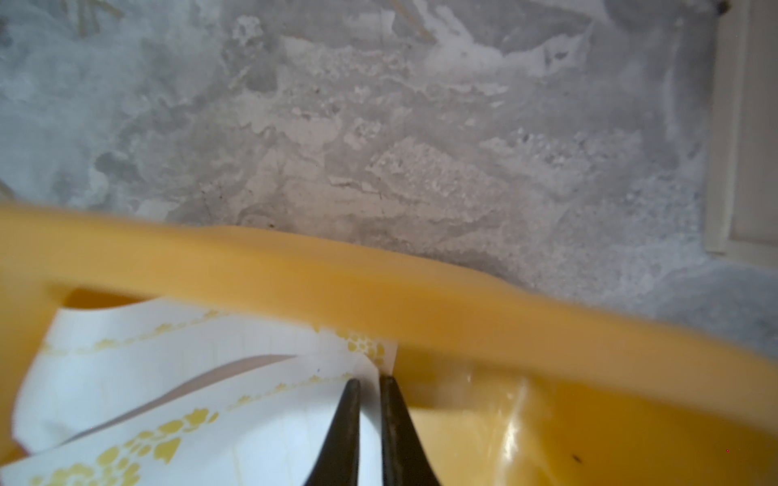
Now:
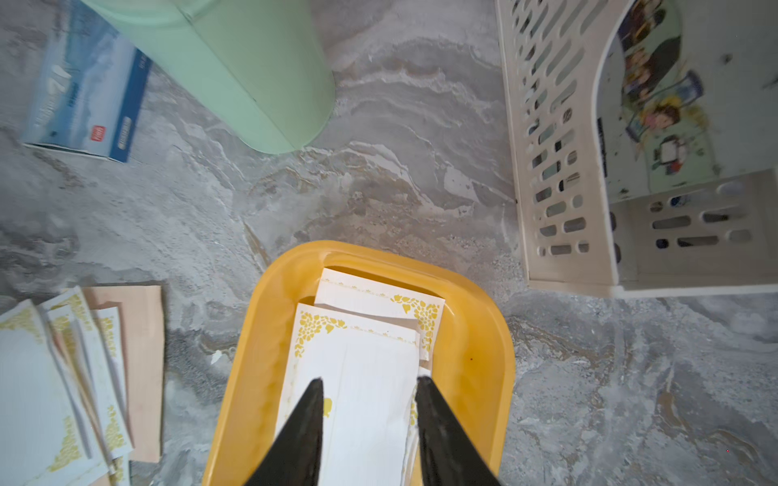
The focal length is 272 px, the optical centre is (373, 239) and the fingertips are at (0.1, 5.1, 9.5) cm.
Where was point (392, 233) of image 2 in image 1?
[357, 141]
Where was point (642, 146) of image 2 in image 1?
out of view
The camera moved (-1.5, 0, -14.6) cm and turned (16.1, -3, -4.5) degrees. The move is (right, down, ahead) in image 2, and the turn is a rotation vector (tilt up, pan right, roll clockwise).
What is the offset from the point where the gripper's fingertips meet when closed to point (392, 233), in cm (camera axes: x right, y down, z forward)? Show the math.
Same point in image 1: (357, 141)
Lens distortion: small
Without the rotation = (357, 141) rotated by (-16.1, 3, 4.5) degrees = (376, 221)
Parallax in x = 376 − 392 = -16 px
Pixels from centre = 376 − 373 = 3 px
Depth = (focal length × move right − pixels from centre × move ahead) / parallax = (272 × (-1.5) − 3 × (-14.6)) / (-16) = (-408 − (-43.8)) / (-16) = -364.2 / (-16) = 22.8 cm
Right of the camera = (x − centre x) × depth / focal length = (392 − 373) × 22.8 / 272 = 1.6 cm
Down from the camera = (y − centre y) × depth / focal length = (233 − 239) × 22.8 / 272 = -0.5 cm
Offset = (right, down, depth) − fingertips = (1.6, -0.5, 22.8) − (0.1, 5.1, 9.5) = (1.5, -5.6, 13.3) cm
Would closing now pinch that exact spot? no
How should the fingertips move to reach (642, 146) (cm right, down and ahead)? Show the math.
Same point in image 1: out of view, so can't triangulate
Depth ≈ 15.2 cm
Right of the camera ≈ 15.2 cm
Down from the camera ≈ -4.9 cm
Offset = (right, down, depth) − fingertips = (15.2, -4.9, 15.2) − (0.1, 5.1, 9.5) = (15.1, -10.0, 5.7) cm
Would closing now pinch that exact spot? no
